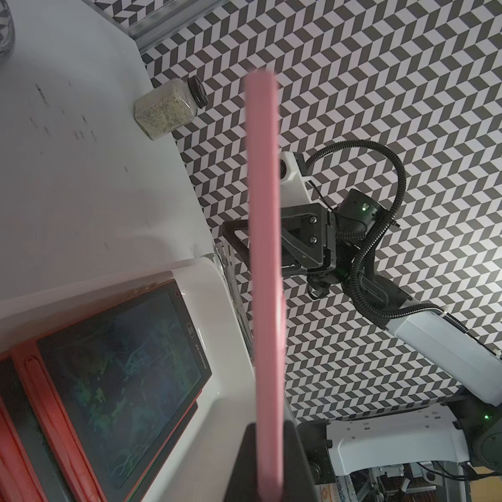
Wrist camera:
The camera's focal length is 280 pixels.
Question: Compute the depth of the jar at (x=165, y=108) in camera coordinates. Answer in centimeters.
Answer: 46.2 cm

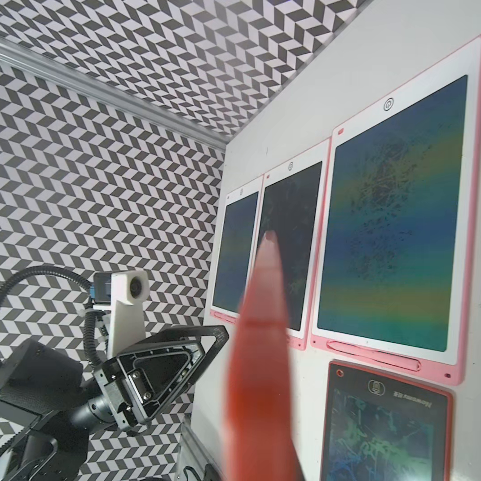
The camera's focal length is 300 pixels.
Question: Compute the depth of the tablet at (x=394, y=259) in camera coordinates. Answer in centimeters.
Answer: 27.9 cm

